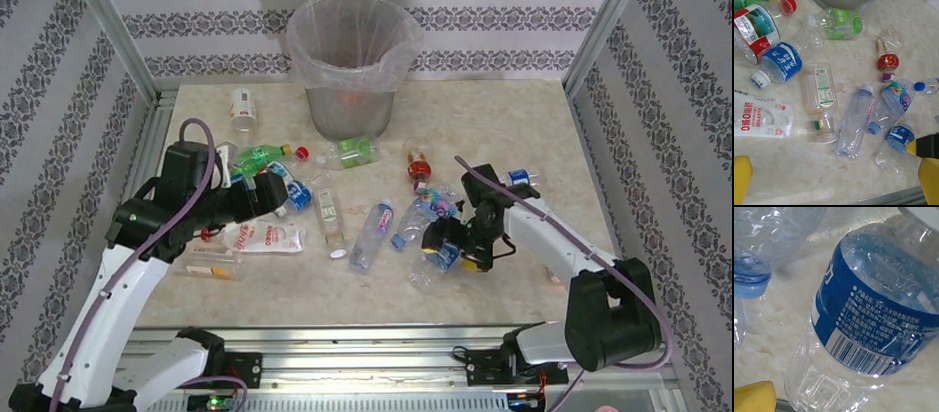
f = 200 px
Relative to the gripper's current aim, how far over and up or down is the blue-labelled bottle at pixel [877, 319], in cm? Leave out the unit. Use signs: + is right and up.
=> +0.5, +3.8
